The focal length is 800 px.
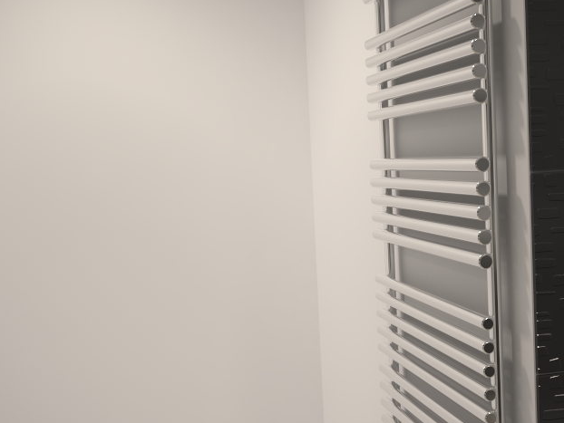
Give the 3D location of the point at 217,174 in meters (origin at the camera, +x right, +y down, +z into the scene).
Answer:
(-0.18, -0.10, 2.20)

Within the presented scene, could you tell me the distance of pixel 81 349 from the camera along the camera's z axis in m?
2.15

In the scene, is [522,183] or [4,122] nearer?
[522,183]

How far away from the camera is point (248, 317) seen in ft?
7.37

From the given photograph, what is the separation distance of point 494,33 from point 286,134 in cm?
111

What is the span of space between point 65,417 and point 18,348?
0.23 m

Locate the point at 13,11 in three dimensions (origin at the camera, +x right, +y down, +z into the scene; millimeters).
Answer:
(-698, -520, 2066)

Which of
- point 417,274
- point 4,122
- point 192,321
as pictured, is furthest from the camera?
point 192,321

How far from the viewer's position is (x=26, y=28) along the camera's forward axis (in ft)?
6.81

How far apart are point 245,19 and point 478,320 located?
1.29m

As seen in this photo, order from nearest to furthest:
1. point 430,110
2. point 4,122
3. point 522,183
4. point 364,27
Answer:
point 522,183 < point 430,110 < point 364,27 < point 4,122

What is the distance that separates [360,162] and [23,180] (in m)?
0.90

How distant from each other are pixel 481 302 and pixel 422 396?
0.24 metres

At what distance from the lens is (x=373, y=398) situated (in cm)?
184

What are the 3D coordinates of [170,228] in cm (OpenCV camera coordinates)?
(-31, 5, 219)

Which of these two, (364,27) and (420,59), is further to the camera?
(364,27)

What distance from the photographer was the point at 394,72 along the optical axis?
1429 mm

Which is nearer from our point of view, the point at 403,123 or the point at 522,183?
the point at 522,183

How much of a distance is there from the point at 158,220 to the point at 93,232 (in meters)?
0.17

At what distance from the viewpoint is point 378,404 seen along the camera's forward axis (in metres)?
1.81

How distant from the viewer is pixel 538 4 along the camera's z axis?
1.08 meters

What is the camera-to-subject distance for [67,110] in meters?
2.11

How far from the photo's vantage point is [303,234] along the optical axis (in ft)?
7.43
